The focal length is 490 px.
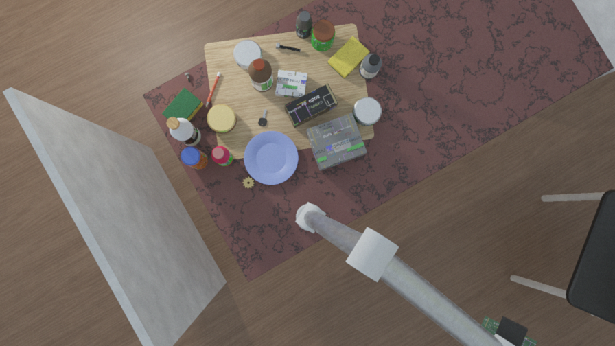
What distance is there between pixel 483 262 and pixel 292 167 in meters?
1.14

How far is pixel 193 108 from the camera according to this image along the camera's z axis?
1436 millimetres

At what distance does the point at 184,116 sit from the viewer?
4.704 feet

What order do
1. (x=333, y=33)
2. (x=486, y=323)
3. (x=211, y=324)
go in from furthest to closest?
1. (x=211, y=324)
2. (x=333, y=33)
3. (x=486, y=323)

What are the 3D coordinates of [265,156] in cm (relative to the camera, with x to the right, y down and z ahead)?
(-12.5, -5.1, 146.8)

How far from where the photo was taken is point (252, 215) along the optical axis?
145.9 centimetres

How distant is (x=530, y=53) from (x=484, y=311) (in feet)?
3.77

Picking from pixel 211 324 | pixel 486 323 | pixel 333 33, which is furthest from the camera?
pixel 211 324

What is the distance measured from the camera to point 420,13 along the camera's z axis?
1523 millimetres

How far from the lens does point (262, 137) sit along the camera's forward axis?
1.46 meters

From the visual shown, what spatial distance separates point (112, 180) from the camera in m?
1.37

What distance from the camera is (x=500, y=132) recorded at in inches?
59.25

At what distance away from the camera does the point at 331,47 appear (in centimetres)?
149.7

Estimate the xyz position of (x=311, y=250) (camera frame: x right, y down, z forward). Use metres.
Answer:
(0.019, 0.335, 2.116)

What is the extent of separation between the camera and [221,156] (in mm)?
1328

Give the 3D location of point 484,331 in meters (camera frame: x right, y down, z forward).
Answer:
(0.305, 0.273, 0.838)

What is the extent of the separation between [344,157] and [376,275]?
2.228ft

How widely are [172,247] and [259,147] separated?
0.45 metres

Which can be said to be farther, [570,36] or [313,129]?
[570,36]

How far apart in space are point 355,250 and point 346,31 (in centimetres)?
92.4

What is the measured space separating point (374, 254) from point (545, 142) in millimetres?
1748

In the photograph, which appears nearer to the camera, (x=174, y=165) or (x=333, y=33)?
(x=333, y=33)

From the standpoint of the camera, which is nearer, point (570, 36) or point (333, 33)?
point (333, 33)
